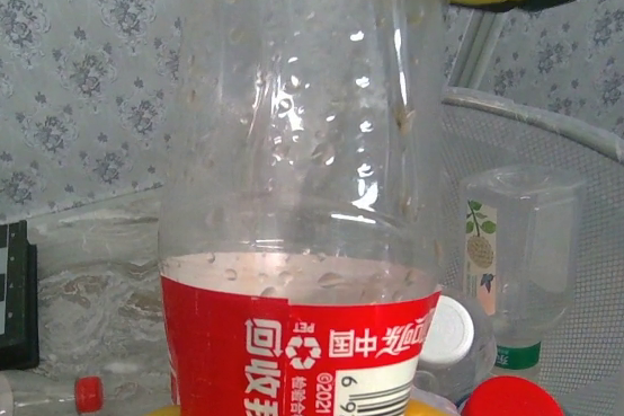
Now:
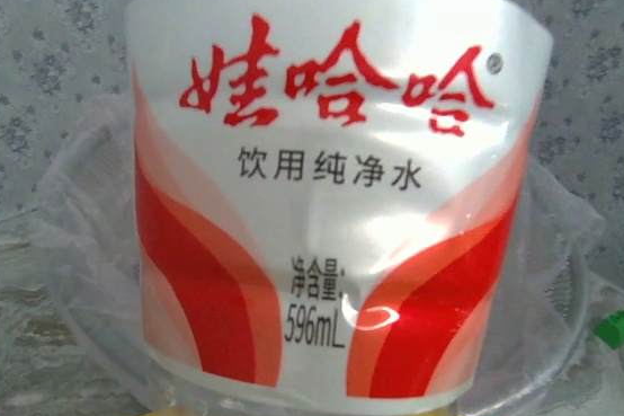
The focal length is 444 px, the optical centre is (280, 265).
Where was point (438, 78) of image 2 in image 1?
out of view
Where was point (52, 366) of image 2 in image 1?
[149, 340]
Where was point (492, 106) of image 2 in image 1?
out of view
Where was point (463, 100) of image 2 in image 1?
out of view
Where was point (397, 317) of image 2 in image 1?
out of view
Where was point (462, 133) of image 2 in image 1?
out of view
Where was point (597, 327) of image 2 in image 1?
out of view
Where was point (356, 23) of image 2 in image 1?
out of view
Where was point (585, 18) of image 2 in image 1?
out of view
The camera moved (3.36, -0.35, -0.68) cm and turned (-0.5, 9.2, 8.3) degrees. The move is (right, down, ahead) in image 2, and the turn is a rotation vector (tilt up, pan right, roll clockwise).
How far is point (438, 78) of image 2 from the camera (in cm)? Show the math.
Match in image 1: out of view, so can't triangulate
Estimated depth ≈ 5.3 cm
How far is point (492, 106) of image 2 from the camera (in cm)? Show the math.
Match in image 1: out of view, so can't triangulate
Estimated depth ≈ 5.6 cm
